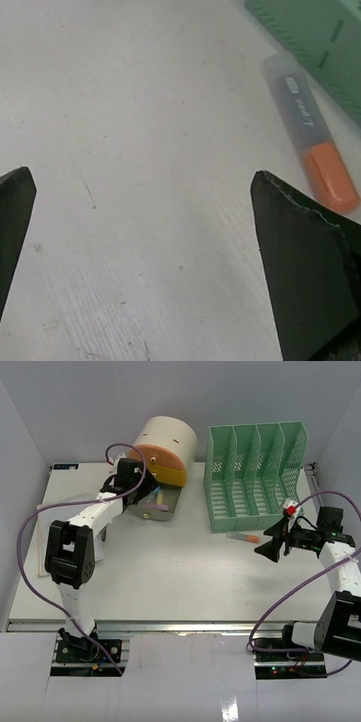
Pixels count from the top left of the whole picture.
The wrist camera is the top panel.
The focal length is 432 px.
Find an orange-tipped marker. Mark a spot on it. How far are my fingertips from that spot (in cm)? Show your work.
Where the fingertips would meet: at (141, 181), depth ≈ 14.9 cm
Orange-tipped marker: at (310, 133), depth ≈ 28.8 cm
Ahead = object depth − fingertip depth = 28.8 − 14.9 = 13.9 cm
Right of the fingertips ≈ 10.8 cm
Down from the fingertips ≈ -1.7 cm
Total distance = √(ahead² + right² + down²) = √(13.9² + 10.8² + (-1.7)²) = 17.7 cm
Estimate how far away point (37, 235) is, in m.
0.302
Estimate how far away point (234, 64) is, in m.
0.322
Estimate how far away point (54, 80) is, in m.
0.339
